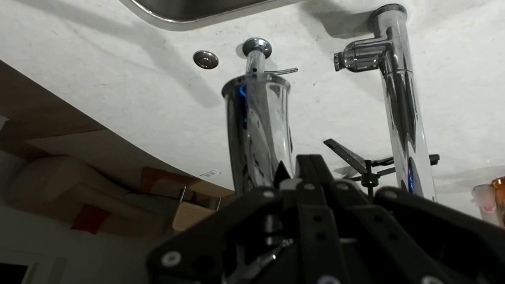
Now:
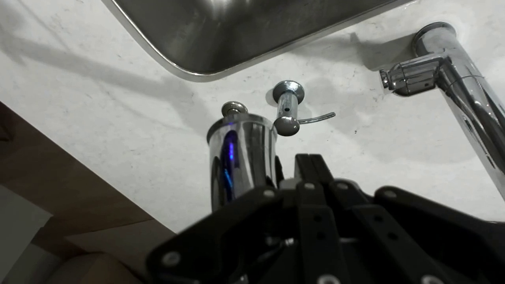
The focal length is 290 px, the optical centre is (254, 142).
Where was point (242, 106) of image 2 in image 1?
[213, 55]
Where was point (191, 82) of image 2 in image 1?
[163, 30]
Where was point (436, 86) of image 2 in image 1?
[378, 68]
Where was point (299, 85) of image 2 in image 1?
[267, 42]
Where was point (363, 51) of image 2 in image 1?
[327, 21]
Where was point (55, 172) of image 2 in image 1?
[4, 76]
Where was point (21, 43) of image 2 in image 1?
out of view
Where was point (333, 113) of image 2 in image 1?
[296, 69]
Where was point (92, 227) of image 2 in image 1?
[54, 132]
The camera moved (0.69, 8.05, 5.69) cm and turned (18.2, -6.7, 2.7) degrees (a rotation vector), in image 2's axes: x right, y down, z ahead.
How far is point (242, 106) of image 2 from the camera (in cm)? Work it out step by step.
Match in image 1: (213, 55)
Lens distortion: small
With the camera's turn undone = (213, 55) rotated by (-18.2, 6.7, -2.7) degrees = (247, 151)
Shift in y = 151 - 106 = 45 px
Pixels from centre = 151 - 142 = 9 px
Depth = (focal length × move down - pixels from centre × move ahead) / shift = (290 × 8.05 - 9 × 5.69) / 45 = (2334.5 - 51.21) / 45 = 2283.29 / 45 = 50.7 cm
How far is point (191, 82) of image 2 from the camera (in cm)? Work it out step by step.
Match in image 1: (163, 30)
Lens distortion: small
With the camera's turn undone = (163, 30) rotated by (-18.2, 6.7, -2.7) degrees = (201, 132)
Shift in y = 132 - 82 = 50 px
Pixels from centre = 132 - 142 = -10 px
Depth = (focal length × move down - pixels from centre × move ahead) / shift = (290 × 8.05 - (-10) × 5.69) / 50 = (2334.5 - (-56.9)) / 50 = 2391.4 / 50 = 47.8 cm
